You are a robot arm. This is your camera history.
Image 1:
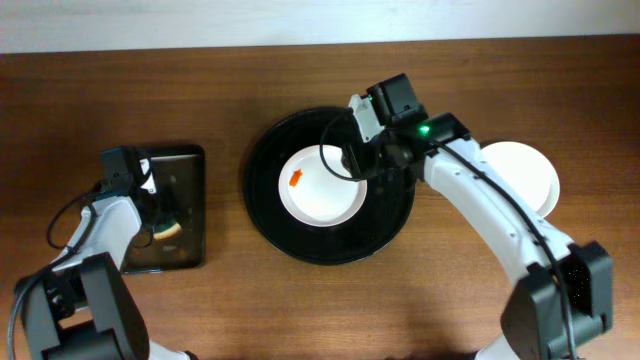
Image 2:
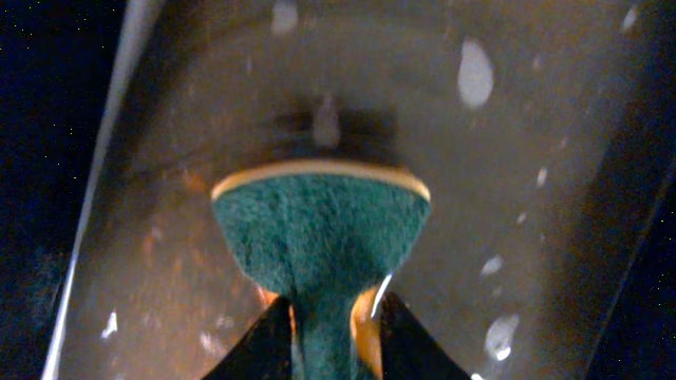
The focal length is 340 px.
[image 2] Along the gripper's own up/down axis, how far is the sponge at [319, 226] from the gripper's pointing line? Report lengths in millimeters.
Looks like 26 mm up.
